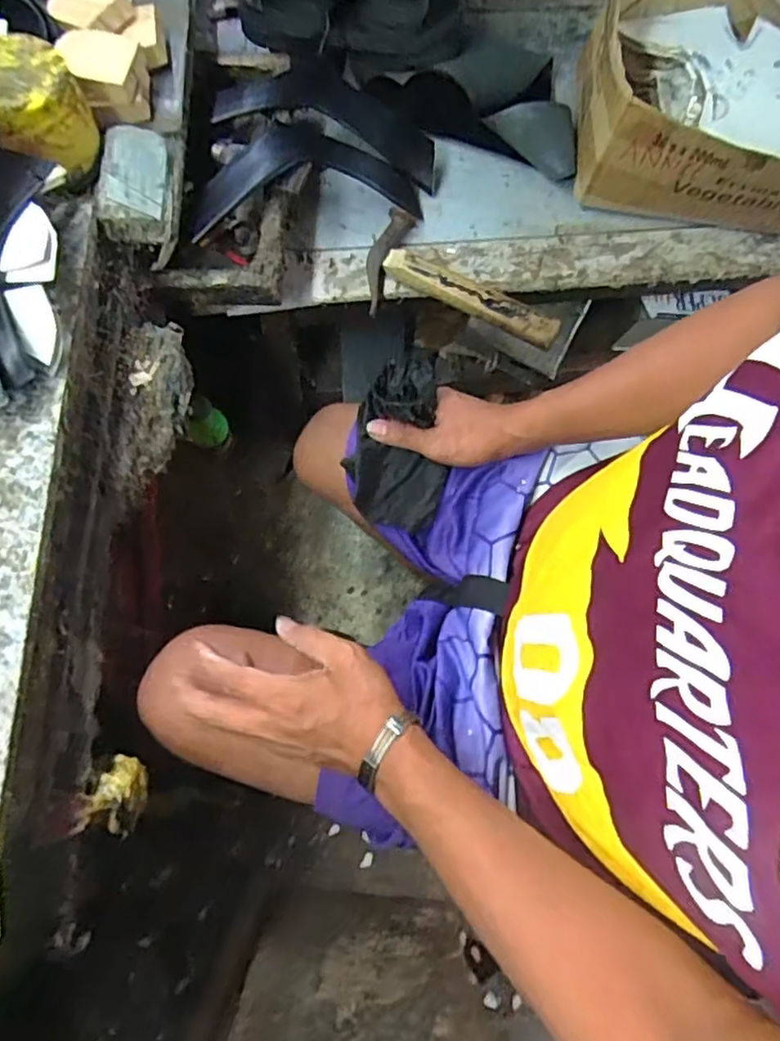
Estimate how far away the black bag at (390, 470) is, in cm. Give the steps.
Opposite edges: (429, 351), (379, 526)
Real size ~ 17.7 cm
Apparent size = sqrt((429 - 379)**2 + (526 - 351)**2) = 182 px
Focal length ~ 660 px
Distance from the camera = focal length * real size / apparent size = 660 * 17.7 / 182 = 64.2 cm
